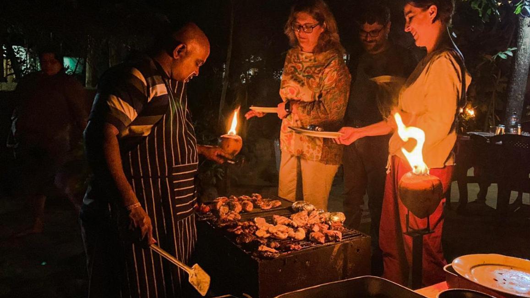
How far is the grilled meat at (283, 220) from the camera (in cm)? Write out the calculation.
Edge pixels: (273, 219), (291, 221)
True span ~ 15.9 cm
Span in pixels = sqrt((291 - 273)**2 + (221 - 219)**2) = 18 px
Focal length ~ 430 px
Distance = focal length * true span / span in pixels = 430 * 15.9 / 18 = 379.8 cm
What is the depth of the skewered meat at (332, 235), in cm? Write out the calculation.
Edge pixels: (324, 235), (342, 236)
True span ~ 13.8 cm
Span in pixels = sqrt((342 - 324)**2 + (236 - 235)**2) = 18 px
Distance = focal length * true span / span in pixels = 430 * 13.8 / 18 = 329.7 cm
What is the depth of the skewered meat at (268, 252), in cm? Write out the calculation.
Edge pixels: (257, 248), (279, 255)
True span ~ 15.9 cm
Span in pixels = sqrt((279 - 257)**2 + (255 - 248)**2) = 23 px
Distance = focal length * true span / span in pixels = 430 * 15.9 / 23 = 297.3 cm
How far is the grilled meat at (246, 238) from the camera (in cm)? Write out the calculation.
Edge pixels: (236, 239), (255, 236)
True span ~ 15.2 cm
Span in pixels = sqrt((255 - 236)**2 + (239 - 236)**2) = 19 px
Distance = focal length * true span / span in pixels = 430 * 15.2 / 19 = 344.0 cm
